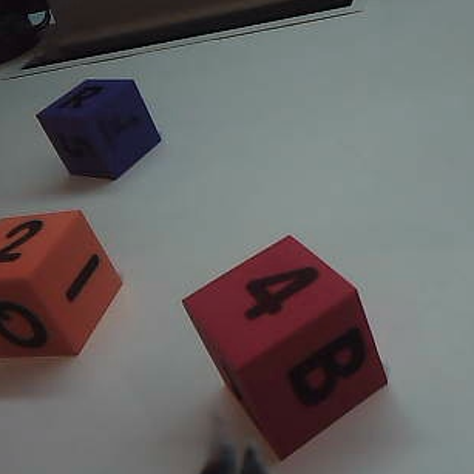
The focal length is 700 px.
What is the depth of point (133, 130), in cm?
49.1
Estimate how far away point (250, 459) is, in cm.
26.2
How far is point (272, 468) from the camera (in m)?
0.256
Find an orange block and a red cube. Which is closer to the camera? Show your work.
Orange block: at (37, 283), depth: about 32.0 cm
Red cube: at (281, 325), depth: about 24.2 cm
Comparison: 24.2 < 32.0
Closer: red cube
